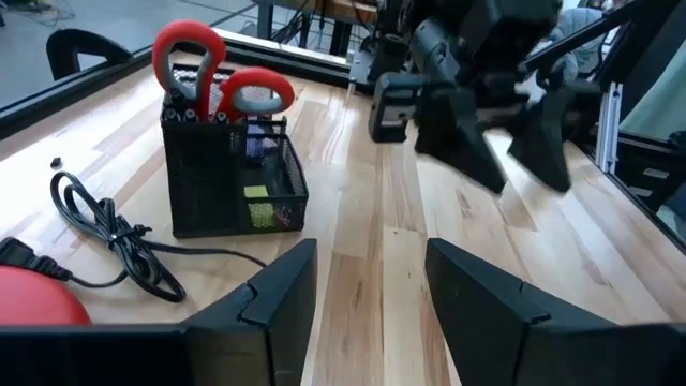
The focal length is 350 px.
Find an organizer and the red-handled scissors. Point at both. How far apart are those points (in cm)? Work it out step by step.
Organizer: at (239, 194), depth ≈ 26.2 cm
Red-handled scissors: at (191, 31), depth ≈ 18.1 cm
Gap in the image plane ≈ 8.5 cm
Depth gap = 26.2 − 18.1 = 8.1 cm
Distance = √(gap in the image plane² + depth gap²) = √(8.5² + 8.1²) = 11.7 cm
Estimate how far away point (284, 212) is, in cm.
28.5
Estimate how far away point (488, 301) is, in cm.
7.0
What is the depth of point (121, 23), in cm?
290.4
